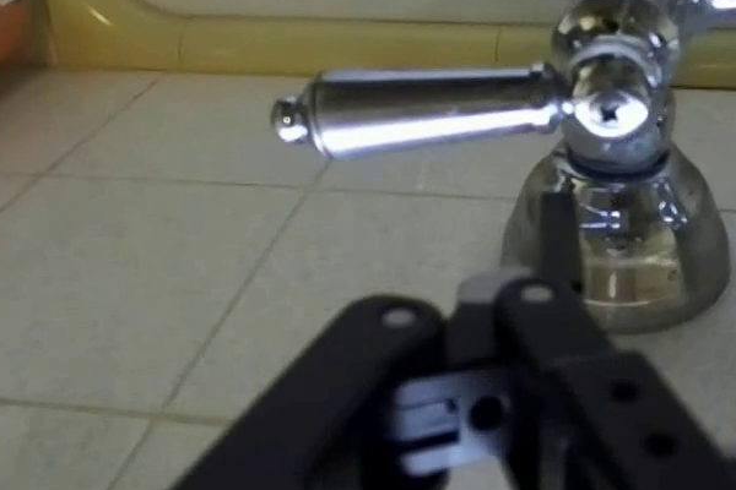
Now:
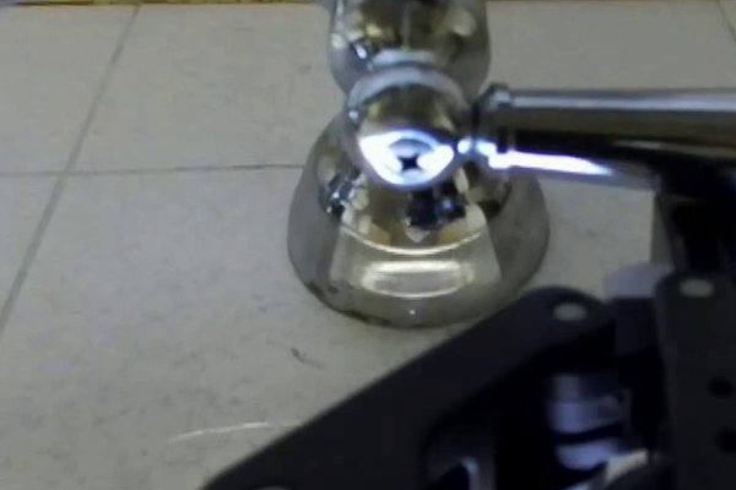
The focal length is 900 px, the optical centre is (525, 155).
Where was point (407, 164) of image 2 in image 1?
moved
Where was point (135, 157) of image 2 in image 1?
out of view
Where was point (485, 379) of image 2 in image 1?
on the gripper
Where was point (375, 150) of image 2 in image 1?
moved
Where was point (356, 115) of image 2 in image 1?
moved
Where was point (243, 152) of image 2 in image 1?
out of view
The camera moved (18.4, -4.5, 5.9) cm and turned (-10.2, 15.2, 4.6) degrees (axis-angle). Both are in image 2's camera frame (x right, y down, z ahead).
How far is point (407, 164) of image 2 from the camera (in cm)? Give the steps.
Match in image 1: it moved, so can't triangulate
Depth by eye ≈ 14.6 cm
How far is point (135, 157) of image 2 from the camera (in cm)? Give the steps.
Match in image 1: out of view, so can't triangulate
Depth by eye ≈ 26.7 cm
